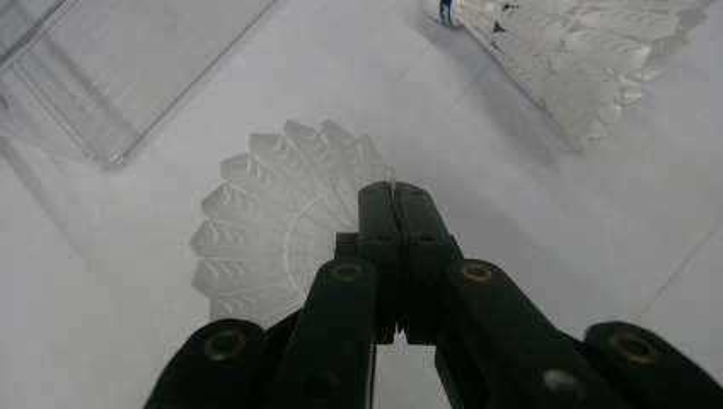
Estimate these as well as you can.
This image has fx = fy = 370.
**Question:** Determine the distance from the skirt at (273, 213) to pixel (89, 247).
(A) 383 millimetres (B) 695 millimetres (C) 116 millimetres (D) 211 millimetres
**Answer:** (C)

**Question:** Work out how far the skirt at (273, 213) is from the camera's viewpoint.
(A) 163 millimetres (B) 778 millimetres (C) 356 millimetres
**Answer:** (A)

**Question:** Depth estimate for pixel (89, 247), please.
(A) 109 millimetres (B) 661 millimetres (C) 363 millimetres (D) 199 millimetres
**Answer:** (D)

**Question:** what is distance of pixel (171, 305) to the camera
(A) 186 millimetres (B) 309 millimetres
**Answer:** (A)

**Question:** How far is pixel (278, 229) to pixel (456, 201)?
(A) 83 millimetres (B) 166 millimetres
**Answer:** (A)

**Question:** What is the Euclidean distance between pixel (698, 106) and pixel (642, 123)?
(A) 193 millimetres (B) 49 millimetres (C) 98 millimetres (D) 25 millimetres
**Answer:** (D)

